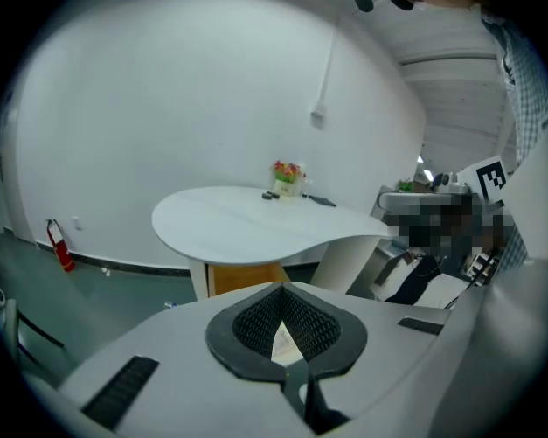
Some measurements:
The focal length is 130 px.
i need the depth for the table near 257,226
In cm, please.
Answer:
~35cm
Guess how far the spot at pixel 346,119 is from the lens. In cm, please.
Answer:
~73cm
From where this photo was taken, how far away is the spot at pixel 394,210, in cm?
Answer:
~14cm
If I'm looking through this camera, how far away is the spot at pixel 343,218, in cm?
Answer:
~61cm
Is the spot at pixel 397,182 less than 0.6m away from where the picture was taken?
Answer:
no
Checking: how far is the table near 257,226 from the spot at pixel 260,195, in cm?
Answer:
~33cm
